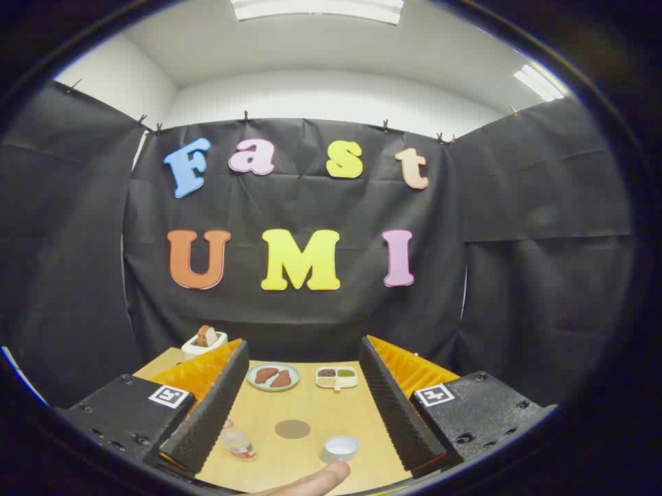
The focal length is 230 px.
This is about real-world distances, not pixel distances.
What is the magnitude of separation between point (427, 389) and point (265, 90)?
1.677 m

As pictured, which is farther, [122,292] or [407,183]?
[407,183]

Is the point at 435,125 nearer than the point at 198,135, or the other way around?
the point at 198,135

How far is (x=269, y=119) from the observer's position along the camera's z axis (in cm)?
104.3

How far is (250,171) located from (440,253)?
1.087 metres

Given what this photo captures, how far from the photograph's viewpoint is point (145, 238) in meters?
0.837

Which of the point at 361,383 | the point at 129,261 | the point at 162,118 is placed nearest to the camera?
the point at 361,383

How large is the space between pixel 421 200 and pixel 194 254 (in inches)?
46.67

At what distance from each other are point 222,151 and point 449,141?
4.632 feet

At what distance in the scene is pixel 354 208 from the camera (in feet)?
3.540

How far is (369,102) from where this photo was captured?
119.3 cm

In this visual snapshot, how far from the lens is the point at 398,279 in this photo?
3.487 ft

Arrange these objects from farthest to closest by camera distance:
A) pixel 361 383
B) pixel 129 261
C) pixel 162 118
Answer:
pixel 162 118 > pixel 129 261 > pixel 361 383

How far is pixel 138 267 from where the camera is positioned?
0.804 m

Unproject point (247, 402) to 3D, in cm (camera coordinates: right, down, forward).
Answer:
(-24.6, 56.9, 52.1)

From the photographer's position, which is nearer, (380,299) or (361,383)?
(361,383)

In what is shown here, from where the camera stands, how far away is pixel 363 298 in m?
1.020

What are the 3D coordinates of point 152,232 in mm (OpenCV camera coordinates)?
(-868, -100, 858)

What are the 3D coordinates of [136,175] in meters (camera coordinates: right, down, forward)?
(-1.049, -0.489, 0.834)

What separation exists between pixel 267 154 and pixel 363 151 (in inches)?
20.04

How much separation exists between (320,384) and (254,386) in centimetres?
24.0

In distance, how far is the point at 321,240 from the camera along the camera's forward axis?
1026 millimetres

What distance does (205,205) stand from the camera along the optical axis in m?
0.946
